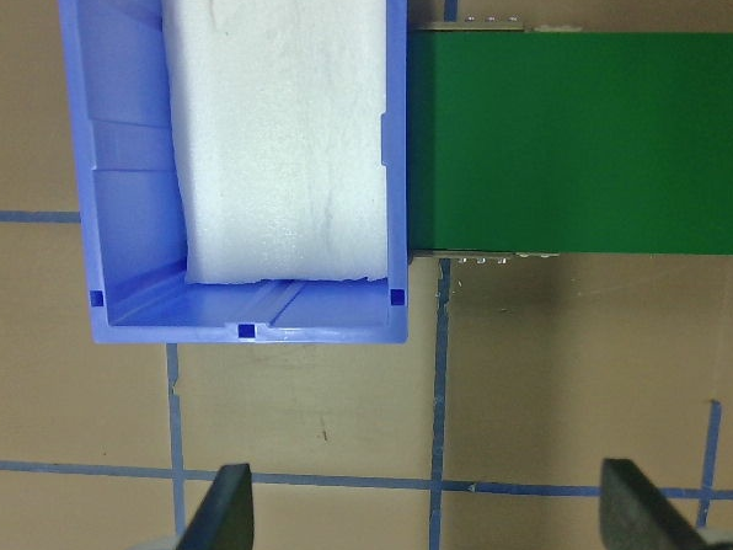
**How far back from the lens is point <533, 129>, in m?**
Roughly 0.388 meters from the viewpoint.

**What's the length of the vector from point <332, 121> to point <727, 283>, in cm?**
About 35.2 centimeters.

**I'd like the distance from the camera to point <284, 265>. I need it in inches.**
About 18.0 inches from the camera.

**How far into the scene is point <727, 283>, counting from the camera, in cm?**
Roughly 47.0 centimeters.

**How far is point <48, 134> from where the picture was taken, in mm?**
It's about 486 millimeters away.

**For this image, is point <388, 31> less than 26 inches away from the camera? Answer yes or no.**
yes

